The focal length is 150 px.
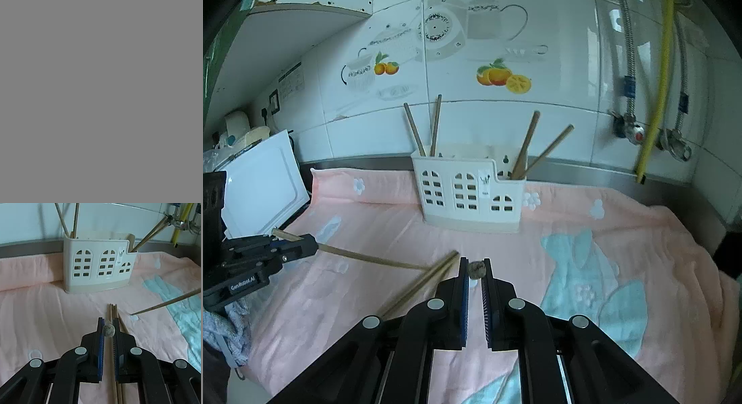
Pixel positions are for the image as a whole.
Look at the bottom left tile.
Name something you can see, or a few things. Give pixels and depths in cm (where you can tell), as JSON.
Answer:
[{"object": "pink towel", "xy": [13, 322], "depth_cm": 26.6}, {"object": "white utensil holder", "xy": [99, 265], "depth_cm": 33.9}, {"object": "chopstick", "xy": [169, 301]}]

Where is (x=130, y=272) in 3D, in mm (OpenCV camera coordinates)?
(86, -90, 405)

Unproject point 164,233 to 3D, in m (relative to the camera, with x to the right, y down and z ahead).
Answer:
(0.250, -0.266, 0.483)

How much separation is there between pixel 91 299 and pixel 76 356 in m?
0.290

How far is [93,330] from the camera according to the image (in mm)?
290

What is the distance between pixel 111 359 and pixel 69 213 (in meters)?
0.350

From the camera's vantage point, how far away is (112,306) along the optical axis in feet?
1.142

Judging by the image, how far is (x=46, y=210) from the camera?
0.288m

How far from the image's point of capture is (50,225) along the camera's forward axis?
0.319m

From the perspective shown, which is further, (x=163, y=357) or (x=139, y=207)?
(x=139, y=207)

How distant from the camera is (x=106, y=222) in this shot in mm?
375

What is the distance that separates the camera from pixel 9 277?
1.041 feet

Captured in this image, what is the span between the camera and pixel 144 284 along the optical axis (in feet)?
1.476

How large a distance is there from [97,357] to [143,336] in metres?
0.238

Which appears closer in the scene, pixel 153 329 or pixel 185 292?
pixel 153 329

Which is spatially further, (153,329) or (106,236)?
(106,236)

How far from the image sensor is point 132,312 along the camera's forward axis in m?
0.346

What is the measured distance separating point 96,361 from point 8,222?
1.216ft
